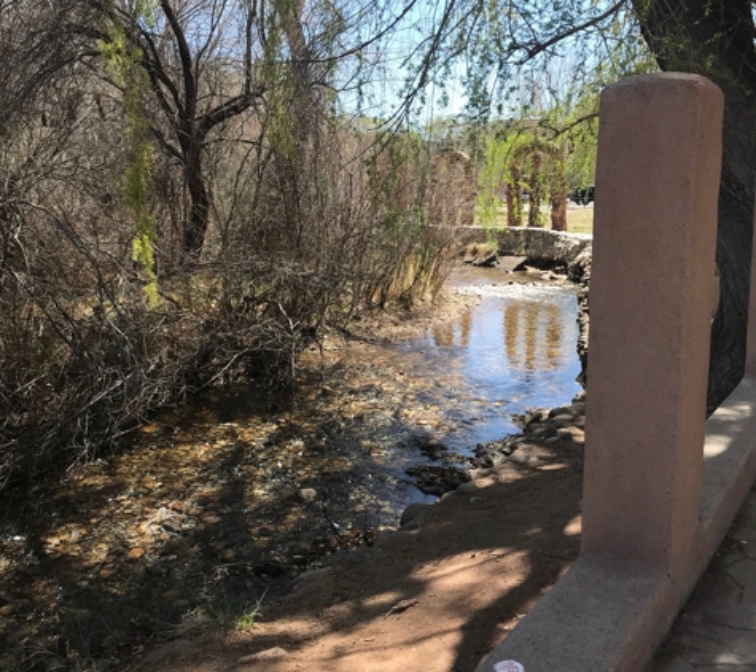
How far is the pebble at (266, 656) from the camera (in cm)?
369.7
